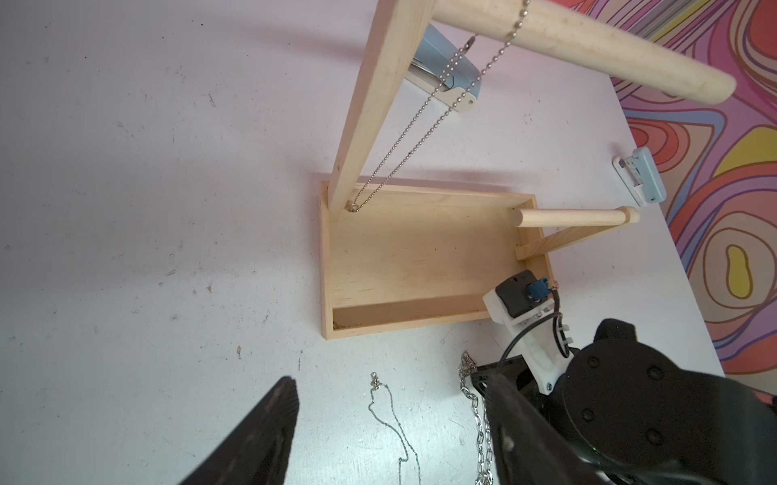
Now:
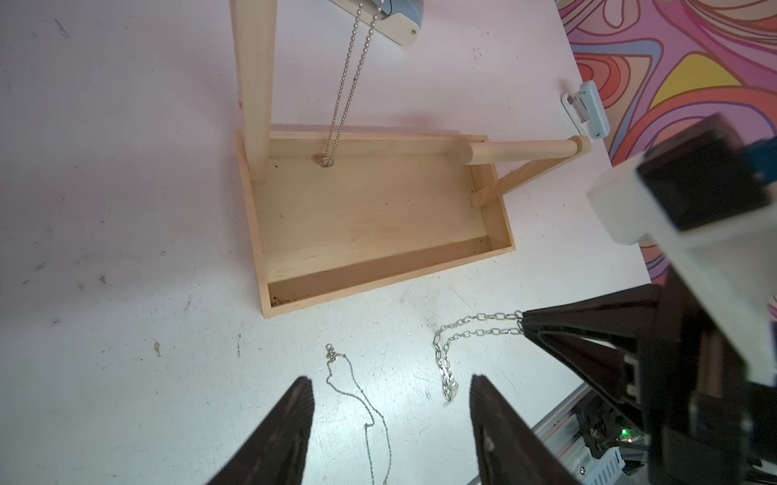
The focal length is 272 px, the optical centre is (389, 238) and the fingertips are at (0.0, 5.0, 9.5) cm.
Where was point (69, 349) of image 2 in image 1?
[179, 341]
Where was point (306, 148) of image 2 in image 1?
[372, 196]
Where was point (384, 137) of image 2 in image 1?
[439, 191]
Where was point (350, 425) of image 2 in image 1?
[385, 456]
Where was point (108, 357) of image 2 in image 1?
[204, 352]
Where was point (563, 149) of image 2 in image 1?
[611, 219]
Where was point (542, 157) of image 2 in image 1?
[590, 224]
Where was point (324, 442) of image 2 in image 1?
[361, 467]
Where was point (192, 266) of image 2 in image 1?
[273, 286]
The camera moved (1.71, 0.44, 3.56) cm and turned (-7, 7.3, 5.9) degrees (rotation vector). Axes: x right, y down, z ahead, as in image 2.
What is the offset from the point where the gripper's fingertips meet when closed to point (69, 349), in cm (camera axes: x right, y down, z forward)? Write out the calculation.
Same point in image 1: (179, 341)
Lens distortion: small
Corrected for the turn = (179, 341) rotated by (7, -7.3, -5.9) degrees = (141, 338)
Parallax in x = 141 - 69 = 72 px
Pixels from centre = 141 - 389 = -248 px
Depth = (focal length * move right - pixels from centre * move ahead) / parallax = (272 * 1.71 - (-248) * 3.56) / 72 = (465.12 - (-882.88)) / 72 = 1348 / 72 = 18.7 cm
Right of the camera ≈ -22.1 cm
Down from the camera ≈ 7.2 cm
Offset = (right, down, depth) - fingertips = (-22.1, 7.2, 18.7) - (0.0, 5.0, 9.5) = (-22.1, 2.2, 9.2) cm
Between the fingers? no
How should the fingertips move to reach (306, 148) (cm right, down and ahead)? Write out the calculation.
Same point in image 1: (372, 196)
Lens distortion: small
Corrected for the turn = (372, 196) rotated by (7, -7.3, -5.9) degrees = (330, 164)
Parallax in x = 330 - 306 = 24 px
Pixels from centre = 330 - 389 = -59 px
Depth = (focal length * move right - pixels from centre * move ahead) / parallax = (272 * 1.71 - (-59) * 3.56) / 24 = (465.12 - (-210.04)) / 24 = 675.16 / 24 = 28.1 cm
Right of the camera ≈ -8.7 cm
Down from the camera ≈ -8.8 cm
Offset = (right, down, depth) - fingertips = (-8.7, -8.8, 28.1) - (0.0, 5.0, 9.5) = (-8.7, -13.8, 18.6) cm
Between the fingers? no
